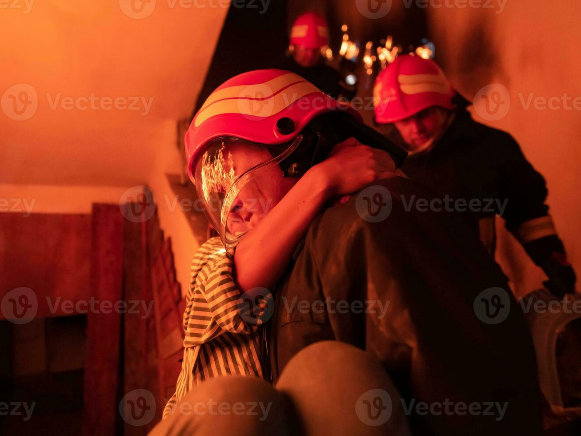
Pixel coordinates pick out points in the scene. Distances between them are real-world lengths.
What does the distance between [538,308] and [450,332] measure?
1.13 meters

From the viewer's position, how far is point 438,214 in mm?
725

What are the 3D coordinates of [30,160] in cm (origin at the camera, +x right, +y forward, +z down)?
(-175, 289, -38)

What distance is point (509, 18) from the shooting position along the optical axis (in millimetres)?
2175

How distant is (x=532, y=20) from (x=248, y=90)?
5.82ft

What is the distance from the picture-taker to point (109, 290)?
323cm

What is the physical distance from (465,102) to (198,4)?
1330mm

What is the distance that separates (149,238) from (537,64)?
268 cm

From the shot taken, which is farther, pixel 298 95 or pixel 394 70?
pixel 394 70

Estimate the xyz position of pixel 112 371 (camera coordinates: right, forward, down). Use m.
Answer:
(-1.26, 3.06, 1.09)

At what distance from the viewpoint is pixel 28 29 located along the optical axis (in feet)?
6.41

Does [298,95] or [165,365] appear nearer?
[298,95]

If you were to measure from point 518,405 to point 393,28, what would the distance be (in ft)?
8.84

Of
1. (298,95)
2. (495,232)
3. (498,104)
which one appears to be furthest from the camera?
(498,104)

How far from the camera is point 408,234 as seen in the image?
2.15 feet

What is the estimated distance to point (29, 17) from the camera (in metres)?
1.89

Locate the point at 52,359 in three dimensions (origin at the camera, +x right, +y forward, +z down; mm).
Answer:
(-1812, 3281, 1077)

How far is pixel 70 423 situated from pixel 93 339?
595 millimetres

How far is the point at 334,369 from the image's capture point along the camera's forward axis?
0.53 meters

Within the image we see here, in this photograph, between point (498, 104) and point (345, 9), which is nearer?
point (498, 104)

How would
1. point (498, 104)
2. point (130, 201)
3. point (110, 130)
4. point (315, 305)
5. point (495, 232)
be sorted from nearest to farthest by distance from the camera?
1. point (315, 305)
2. point (495, 232)
3. point (498, 104)
4. point (110, 130)
5. point (130, 201)

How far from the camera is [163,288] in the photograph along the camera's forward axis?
2713mm

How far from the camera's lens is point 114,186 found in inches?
136
